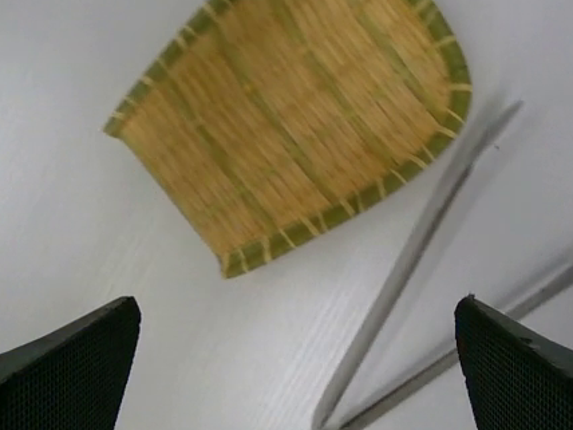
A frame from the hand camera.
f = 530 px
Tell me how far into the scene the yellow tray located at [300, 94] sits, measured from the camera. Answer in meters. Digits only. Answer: 0.36
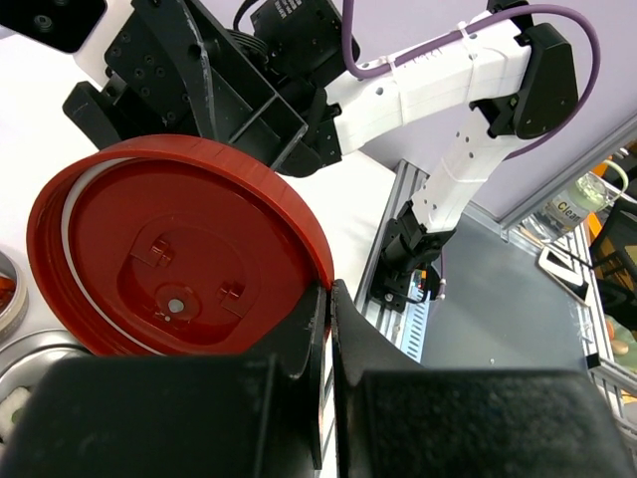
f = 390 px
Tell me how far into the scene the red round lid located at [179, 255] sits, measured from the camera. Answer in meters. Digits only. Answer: 0.15
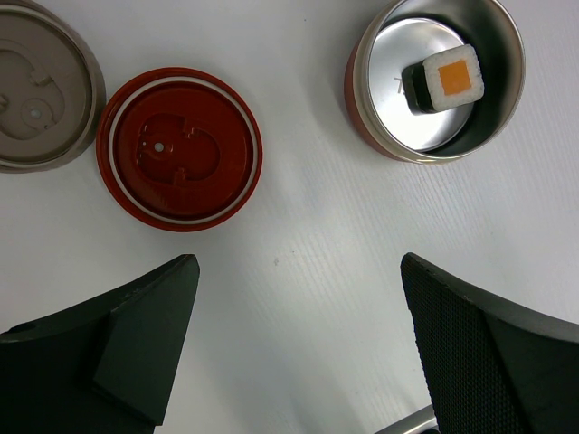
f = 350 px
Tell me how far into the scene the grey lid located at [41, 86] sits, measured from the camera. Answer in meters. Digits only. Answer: 0.25
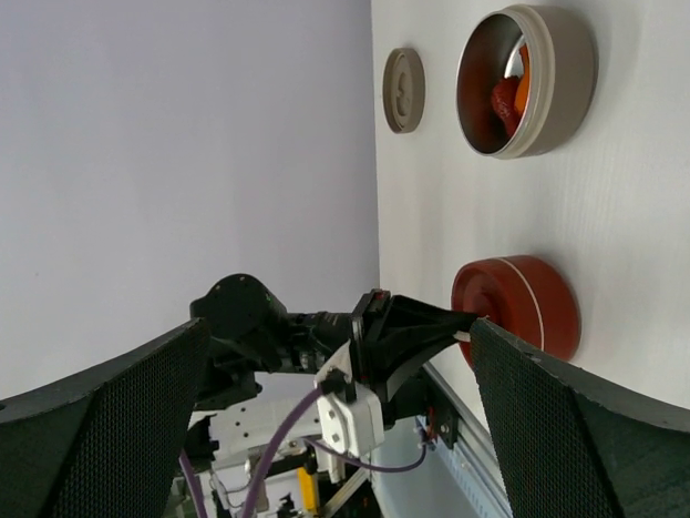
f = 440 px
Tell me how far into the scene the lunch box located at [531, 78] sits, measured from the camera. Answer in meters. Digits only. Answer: 0.30
